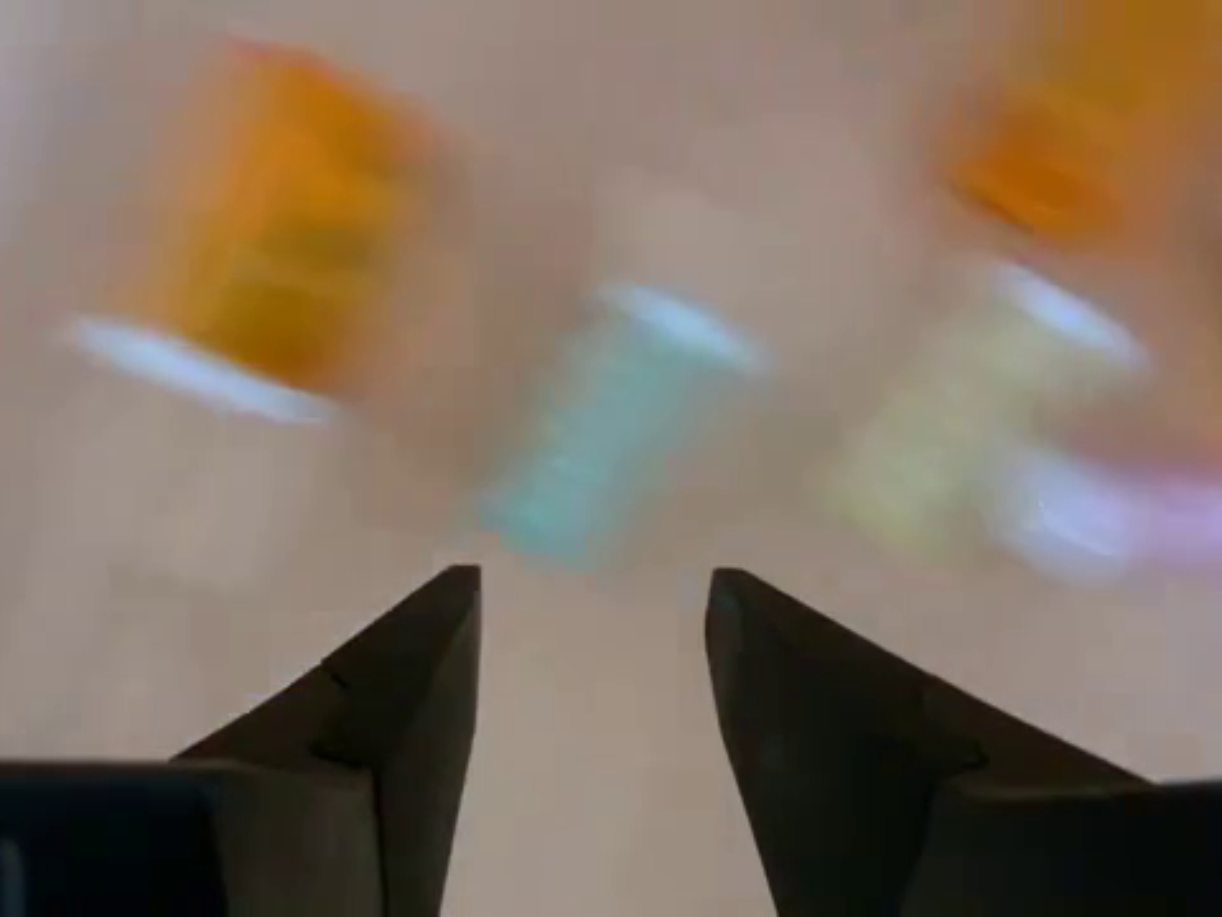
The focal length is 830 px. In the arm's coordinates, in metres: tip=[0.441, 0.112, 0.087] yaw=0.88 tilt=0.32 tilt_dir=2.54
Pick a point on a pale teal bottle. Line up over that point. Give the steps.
Pale teal bottle: at (596, 426)
Spot straight below the gripper: (577, 536)
Error right in the picture ≈ 0.005 m
Error up in the picture ≈ 0.026 m
Picture right, in the arm's axes = (cos(yaw), sin(yaw)) = (cos(0.88), sin(0.88)) = (0.637, 0.771)
Picture up, in the arm's axes = (-sin(yaw), cos(yaw)) = (-0.771, 0.637)
Move = error right * picture right + error up * picture up = 0.005 * (0.637, 0.771) + 0.026 * (-0.771, 0.637) = (-0.017, 0.020) m
New position = tip + move = (0.441, 0.112) + (-0.017, 0.020) = (0.424, 0.132) m
Distance to move = sqrt((-0.017)^2 + 0.020^2) = 0.026 m
Lined up before the move (within 0.02 m)? 0.026 >= 0.02, so no
